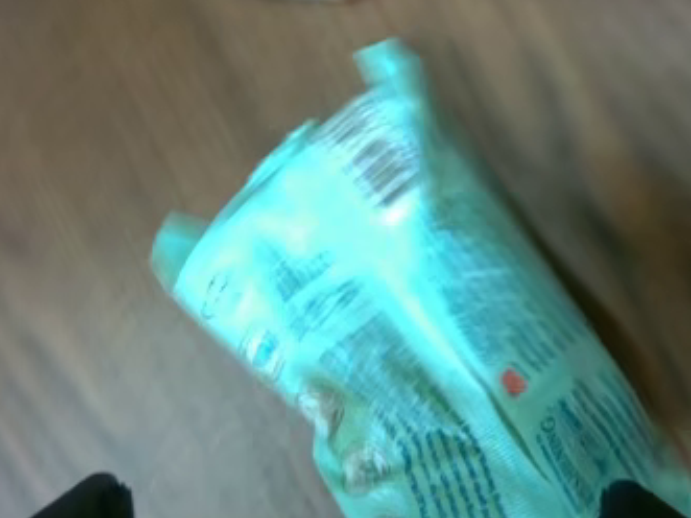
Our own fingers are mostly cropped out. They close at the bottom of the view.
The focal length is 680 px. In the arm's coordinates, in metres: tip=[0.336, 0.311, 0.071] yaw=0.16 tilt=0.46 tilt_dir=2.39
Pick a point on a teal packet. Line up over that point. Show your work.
Teal packet: pixel (366, 276)
Where the gripper would land: (452, 411)
Error right in the image ≈ -0.021 m
Error up in the image ≈ 0.029 m
Image right, in the arm's axes = (cos(yaw), sin(yaw)) = (cos(0.16), sin(0.16)) = (0.987, 0.159)
Image up, in the arm's axes = (-sin(yaw), cos(yaw)) = (-0.159, 0.987)
Move = error right × image right + error up × image up = -0.021 × (0.987, 0.159) + 0.029 × (-0.159, 0.987) = (-0.025, 0.025) m
Target = tip + move = (0.336, 0.311) + (-0.025, 0.025) = (0.311, 0.336) m
Length of the move = √((-0.025)² + 0.025²) = 0.035 m
Lined up before moving (within 0.02 m)? 0.035 ≥ 0.02, so no
